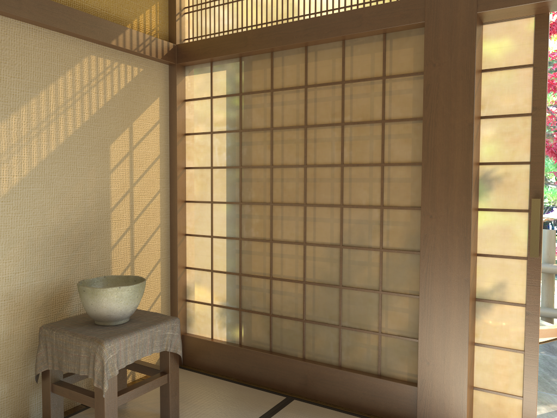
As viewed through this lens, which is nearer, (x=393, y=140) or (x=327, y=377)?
(x=393, y=140)

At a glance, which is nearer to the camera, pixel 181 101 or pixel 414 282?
pixel 414 282

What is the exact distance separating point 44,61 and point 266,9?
4.61ft

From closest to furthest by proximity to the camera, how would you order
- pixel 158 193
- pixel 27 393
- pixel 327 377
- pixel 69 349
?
pixel 69 349 → pixel 27 393 → pixel 327 377 → pixel 158 193

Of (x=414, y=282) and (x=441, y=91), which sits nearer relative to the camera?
(x=441, y=91)

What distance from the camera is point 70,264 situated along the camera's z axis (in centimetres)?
289

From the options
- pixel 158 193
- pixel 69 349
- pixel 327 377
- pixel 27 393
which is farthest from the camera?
pixel 158 193

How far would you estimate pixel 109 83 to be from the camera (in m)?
3.09

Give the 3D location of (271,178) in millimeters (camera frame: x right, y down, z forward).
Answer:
(-45, -204, 3208)

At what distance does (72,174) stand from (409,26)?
2123 mm

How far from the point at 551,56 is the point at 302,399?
3663 millimetres

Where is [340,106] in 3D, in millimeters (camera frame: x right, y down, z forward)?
(379, -620, 2934)

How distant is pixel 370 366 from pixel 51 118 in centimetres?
236

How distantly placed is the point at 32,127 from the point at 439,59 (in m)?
2.23

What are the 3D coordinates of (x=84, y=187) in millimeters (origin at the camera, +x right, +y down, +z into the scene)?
(-1189, -132, 2958)

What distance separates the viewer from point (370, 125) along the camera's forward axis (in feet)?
9.32

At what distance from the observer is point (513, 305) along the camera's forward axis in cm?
257

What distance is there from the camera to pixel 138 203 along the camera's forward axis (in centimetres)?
333

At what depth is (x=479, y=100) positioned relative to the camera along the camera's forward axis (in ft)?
8.43

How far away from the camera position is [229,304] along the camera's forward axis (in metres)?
3.45

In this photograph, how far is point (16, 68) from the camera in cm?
258

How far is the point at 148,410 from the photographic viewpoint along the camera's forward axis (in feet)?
9.48

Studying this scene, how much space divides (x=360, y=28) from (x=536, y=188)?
4.23 ft
